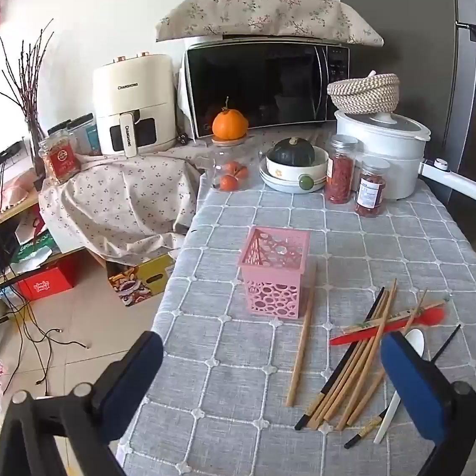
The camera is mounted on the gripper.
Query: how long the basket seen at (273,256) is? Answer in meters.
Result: Around 0.115 metres
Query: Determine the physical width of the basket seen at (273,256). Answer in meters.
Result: Around 0.071 metres
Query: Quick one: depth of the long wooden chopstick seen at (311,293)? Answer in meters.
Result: Around 0.374 metres
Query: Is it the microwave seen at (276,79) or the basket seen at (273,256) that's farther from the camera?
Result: The microwave
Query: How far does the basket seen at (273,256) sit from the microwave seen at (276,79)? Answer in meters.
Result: Around 0.495 metres
